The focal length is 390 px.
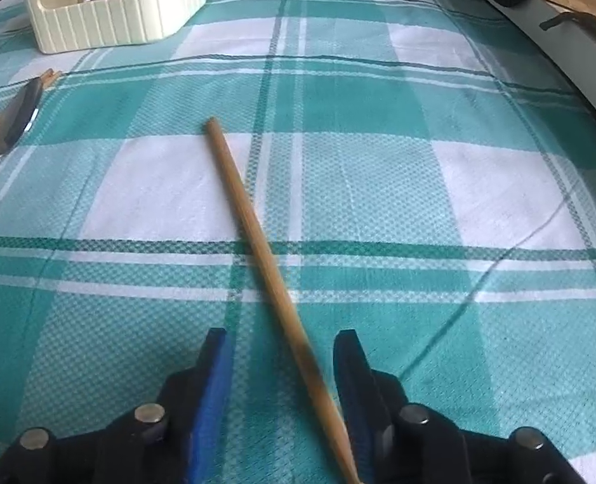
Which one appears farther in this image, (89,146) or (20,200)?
(89,146)

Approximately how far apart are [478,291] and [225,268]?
10.7 cm

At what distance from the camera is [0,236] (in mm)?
163

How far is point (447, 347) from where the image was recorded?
0.137 meters

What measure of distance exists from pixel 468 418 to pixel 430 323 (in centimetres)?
4.0

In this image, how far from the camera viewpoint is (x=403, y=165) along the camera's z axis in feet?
0.645

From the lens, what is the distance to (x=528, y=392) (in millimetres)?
123

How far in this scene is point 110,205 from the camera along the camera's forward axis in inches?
6.96

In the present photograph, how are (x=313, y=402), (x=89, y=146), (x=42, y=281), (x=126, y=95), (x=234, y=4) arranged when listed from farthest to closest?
(x=234, y=4) → (x=126, y=95) → (x=89, y=146) → (x=42, y=281) → (x=313, y=402)

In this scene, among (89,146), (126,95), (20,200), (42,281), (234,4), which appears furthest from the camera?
(234,4)

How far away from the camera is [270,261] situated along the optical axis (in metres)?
0.158

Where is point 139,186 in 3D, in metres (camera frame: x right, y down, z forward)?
(-0.080, -0.028, 0.185)

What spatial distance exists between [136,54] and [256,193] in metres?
0.201

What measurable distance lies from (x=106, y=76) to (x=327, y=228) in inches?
8.71

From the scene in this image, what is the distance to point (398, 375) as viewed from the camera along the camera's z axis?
0.131 m

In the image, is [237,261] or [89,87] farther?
[89,87]

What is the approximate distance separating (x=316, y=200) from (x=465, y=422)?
0.377 ft

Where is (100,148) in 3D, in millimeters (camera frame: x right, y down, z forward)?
(-115, -55, 203)

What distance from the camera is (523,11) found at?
31.0 centimetres

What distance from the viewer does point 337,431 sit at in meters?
0.117

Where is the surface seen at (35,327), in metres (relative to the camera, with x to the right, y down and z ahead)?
(-0.110, 0.037, 0.134)

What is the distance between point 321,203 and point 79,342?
12.1 cm

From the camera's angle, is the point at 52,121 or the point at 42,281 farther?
the point at 52,121
